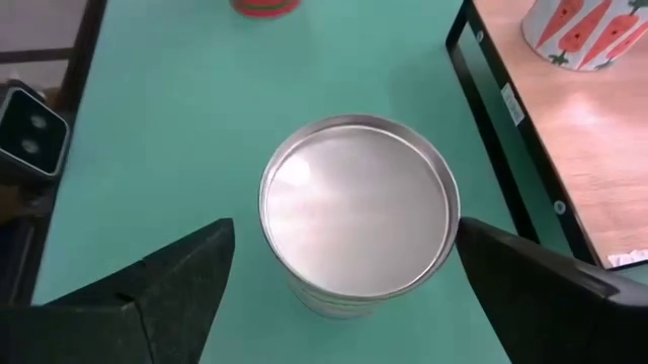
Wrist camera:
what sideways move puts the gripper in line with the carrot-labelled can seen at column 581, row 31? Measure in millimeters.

right 140mm

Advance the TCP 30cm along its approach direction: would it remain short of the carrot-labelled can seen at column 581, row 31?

no

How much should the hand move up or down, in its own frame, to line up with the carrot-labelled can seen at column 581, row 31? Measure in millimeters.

up 70mm

